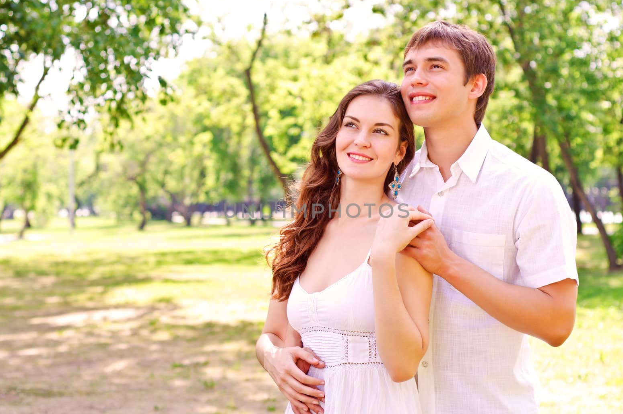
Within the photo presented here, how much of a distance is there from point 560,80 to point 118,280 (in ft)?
41.5

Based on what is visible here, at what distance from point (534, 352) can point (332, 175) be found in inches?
259

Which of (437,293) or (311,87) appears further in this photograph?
(311,87)

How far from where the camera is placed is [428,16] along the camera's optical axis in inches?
562

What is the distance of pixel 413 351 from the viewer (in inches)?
87.4

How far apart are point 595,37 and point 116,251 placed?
68.7 feet

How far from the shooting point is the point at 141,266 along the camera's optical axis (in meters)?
20.7

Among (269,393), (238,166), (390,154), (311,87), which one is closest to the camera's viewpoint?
(390,154)

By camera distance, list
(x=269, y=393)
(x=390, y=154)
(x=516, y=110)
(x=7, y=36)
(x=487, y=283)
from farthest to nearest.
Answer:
(x=516, y=110) > (x=7, y=36) > (x=269, y=393) > (x=390, y=154) > (x=487, y=283)

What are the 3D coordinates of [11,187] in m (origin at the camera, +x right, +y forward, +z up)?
(-19.55, 39.84, 1.25)

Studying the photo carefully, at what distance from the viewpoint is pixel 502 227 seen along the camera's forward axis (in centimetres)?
234

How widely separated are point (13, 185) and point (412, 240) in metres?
42.4

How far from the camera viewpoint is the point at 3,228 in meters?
59.5

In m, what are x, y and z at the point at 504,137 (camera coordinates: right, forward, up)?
(6.43, 20.25, 2.33)

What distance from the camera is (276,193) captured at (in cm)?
5443

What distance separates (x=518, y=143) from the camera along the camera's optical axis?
71.9 ft

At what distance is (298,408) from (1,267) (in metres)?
20.4

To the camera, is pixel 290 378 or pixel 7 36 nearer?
pixel 290 378

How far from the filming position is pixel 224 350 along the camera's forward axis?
29.9 feet

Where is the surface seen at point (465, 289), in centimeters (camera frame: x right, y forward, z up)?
(56, 220, -30)

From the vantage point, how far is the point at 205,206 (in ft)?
195

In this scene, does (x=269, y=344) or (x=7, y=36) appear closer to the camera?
(x=269, y=344)

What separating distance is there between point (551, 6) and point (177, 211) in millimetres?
51967
